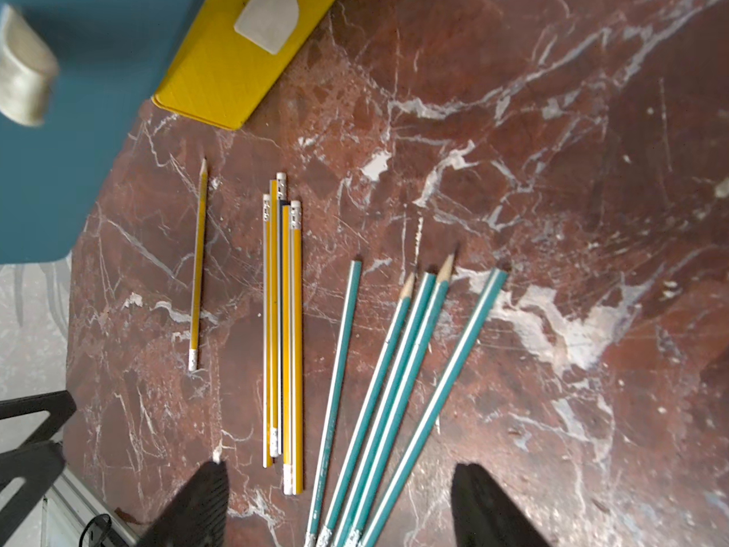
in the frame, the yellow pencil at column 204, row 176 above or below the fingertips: above
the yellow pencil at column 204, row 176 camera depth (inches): 14.0
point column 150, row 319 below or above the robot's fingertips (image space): above
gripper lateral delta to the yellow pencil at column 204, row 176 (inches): 5.0 left
